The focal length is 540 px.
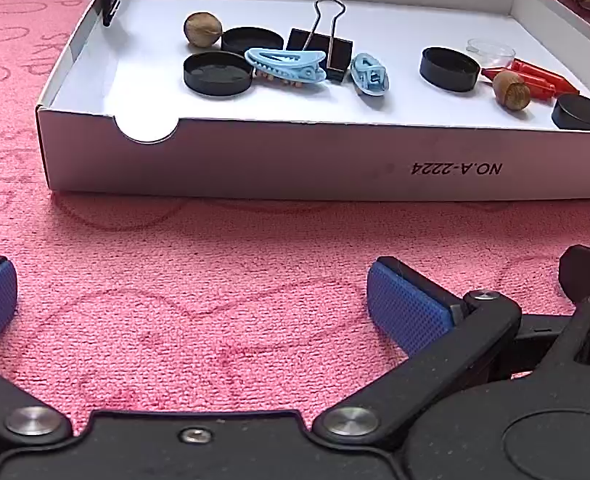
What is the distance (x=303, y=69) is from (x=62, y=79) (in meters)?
0.115

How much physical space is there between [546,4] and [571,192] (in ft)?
0.667

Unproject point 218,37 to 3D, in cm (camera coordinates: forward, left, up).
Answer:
(26.6, 3.8, 10.5)

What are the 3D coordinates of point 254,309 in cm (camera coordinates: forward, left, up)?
(15.9, 1.1, -2.1)

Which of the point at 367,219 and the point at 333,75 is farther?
the point at 333,75

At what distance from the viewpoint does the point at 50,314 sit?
5.73 inches

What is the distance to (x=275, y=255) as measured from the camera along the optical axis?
175mm

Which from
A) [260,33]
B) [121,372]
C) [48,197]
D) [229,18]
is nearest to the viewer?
[121,372]

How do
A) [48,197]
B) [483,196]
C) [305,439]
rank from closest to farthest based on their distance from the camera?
[305,439]
[48,197]
[483,196]

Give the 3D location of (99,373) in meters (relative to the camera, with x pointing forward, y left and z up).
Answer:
(0.135, 0.050, -0.037)

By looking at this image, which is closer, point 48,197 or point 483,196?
point 48,197

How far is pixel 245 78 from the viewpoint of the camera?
240 millimetres

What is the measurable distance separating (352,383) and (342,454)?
0.273ft

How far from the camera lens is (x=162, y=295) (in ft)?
0.517

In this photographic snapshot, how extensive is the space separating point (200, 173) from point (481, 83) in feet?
0.604

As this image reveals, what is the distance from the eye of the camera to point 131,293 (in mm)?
157

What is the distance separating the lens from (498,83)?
0.866 ft

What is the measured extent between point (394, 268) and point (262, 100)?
127 mm

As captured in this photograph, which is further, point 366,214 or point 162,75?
point 162,75

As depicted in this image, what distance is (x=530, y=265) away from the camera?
0.186 metres

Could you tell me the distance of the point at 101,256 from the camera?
165 mm

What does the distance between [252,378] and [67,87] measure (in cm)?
12.8

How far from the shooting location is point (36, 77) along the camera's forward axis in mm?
241
